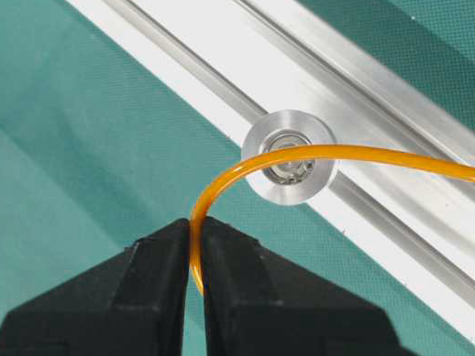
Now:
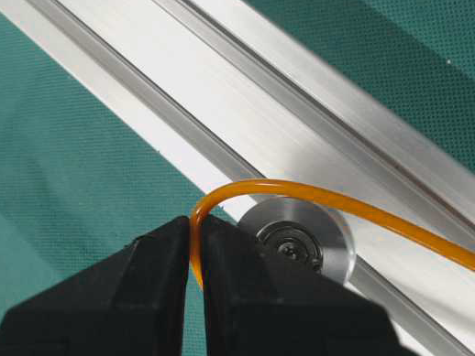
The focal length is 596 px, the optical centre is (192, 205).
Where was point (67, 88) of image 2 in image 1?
[92, 45]
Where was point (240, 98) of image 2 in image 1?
[248, 48]
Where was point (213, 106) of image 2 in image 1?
[225, 55]
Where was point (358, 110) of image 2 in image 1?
[345, 56]
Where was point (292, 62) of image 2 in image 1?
[291, 18]
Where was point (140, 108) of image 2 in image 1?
[162, 57]
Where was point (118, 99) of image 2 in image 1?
[143, 49]
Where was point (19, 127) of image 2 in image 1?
[47, 80]
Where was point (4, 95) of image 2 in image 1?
[33, 52]
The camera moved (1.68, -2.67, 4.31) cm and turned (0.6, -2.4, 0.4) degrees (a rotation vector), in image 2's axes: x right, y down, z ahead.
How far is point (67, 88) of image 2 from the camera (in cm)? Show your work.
In image 1: (92, 45)
Lens distortion: small
Without the rotation = (92, 45) rotated by (-0.6, 2.4, -0.4) degrees = (117, 53)
Parallax in x = 117 - 67 = 50 px
Pixels from centre = 117 - 192 = -75 px
Depth = (focal length * move right - pixels from centre * move ahead) / parallax = (596 * 1.68 - (-75) * 4.31) / 50 = (1001.28 - (-323.25)) / 50 = 1324.53 / 50 = 26.5 cm
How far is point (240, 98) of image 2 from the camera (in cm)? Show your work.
In image 1: (248, 48)
Lens distortion: small
Without the rotation = (248, 48) rotated by (-0.6, 2.4, -0.4) degrees = (272, 53)
Parallax in y = 53 - 98 = -45 px
Pixels from centre = 53 - 205 = -152 px
Depth = (focal length * move down - pixels from centre * move ahead) / parallax = (596 * (-2.67) - (-152) * 4.31) / (-45) = (-1591.32 - (-655.12)) / (-45) = -936.2 / (-45) = 20.8 cm
